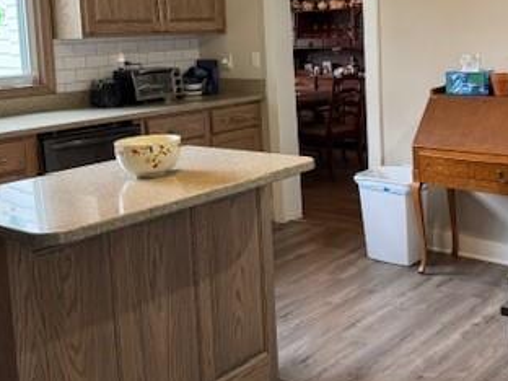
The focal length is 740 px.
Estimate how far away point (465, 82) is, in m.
3.789
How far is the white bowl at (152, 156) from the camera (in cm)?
237.5
